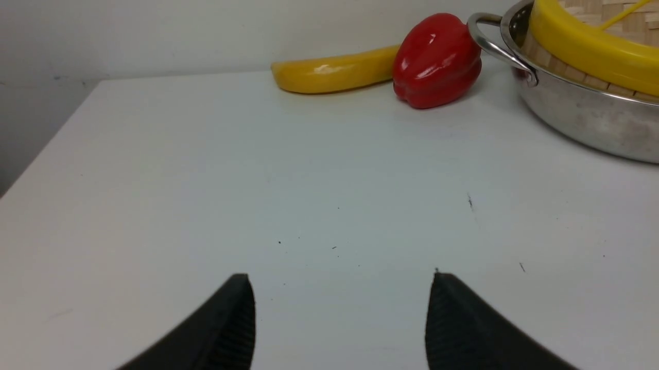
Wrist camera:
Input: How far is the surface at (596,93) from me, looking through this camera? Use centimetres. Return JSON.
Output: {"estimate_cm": 35}
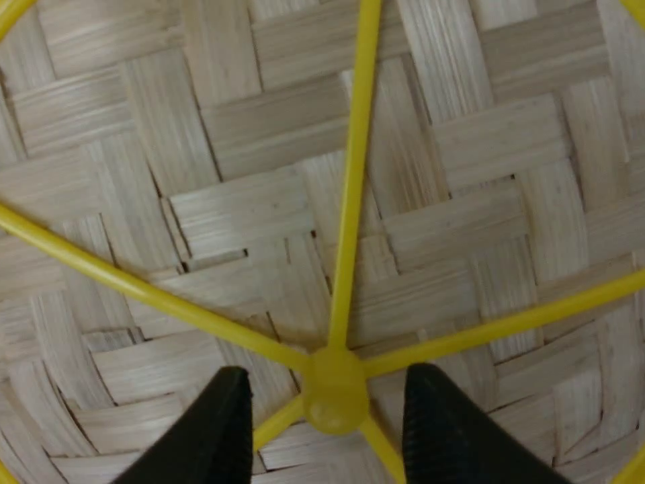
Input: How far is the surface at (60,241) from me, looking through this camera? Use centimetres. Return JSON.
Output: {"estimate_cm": 13}
